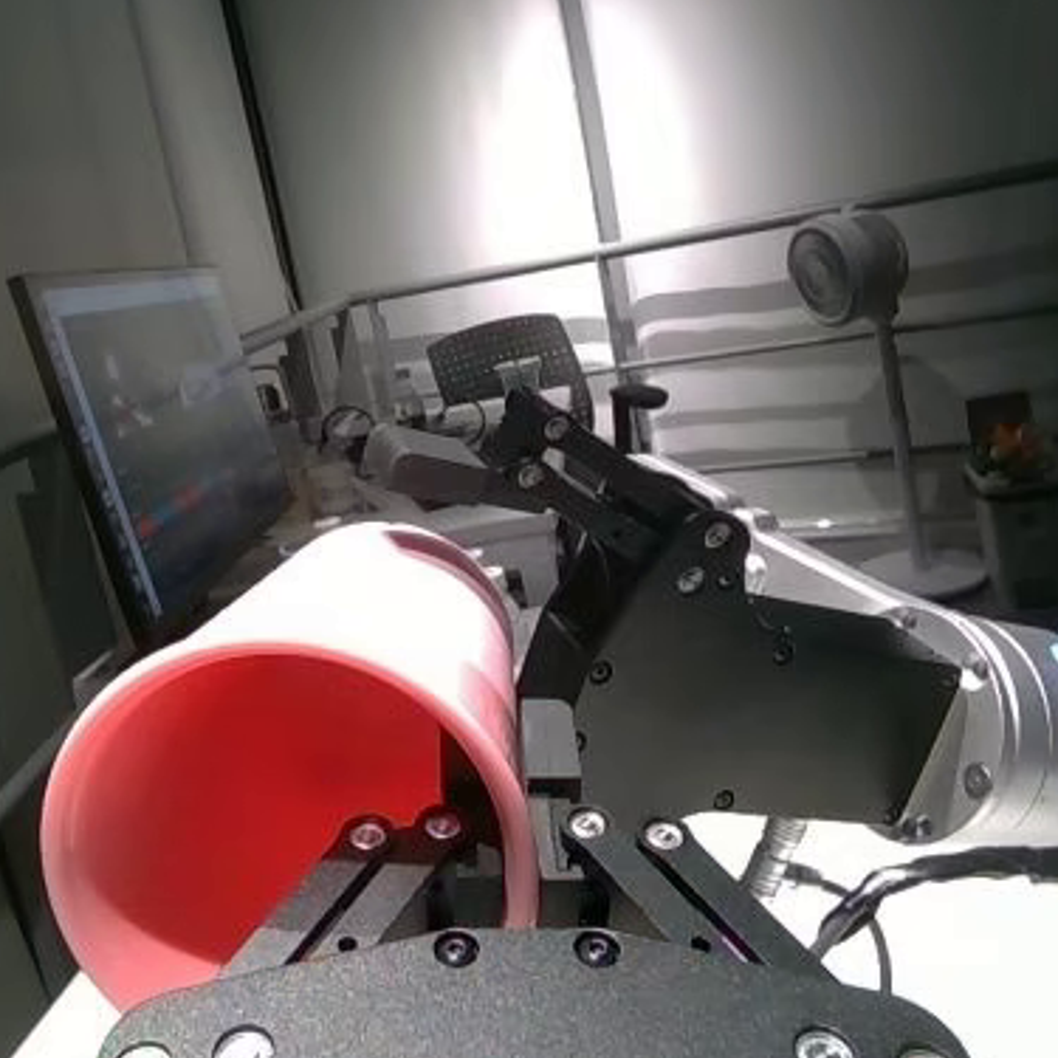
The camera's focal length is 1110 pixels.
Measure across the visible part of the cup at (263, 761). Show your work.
True size ≈ 7.0 cm
Opposite edges: (44, 808), (513, 709)
Size in the image = √((513 − 44)² + (808 − 709)²) = 479 px
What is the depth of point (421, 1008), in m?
0.105
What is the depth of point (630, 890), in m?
0.136
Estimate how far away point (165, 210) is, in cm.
242.4
